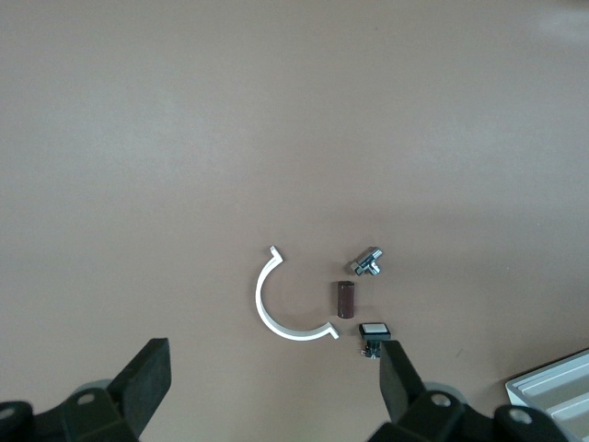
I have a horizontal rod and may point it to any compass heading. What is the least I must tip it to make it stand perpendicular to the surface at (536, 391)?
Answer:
79°.
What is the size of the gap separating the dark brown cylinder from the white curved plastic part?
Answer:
0.021 m.
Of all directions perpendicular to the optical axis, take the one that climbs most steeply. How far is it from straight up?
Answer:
82°.
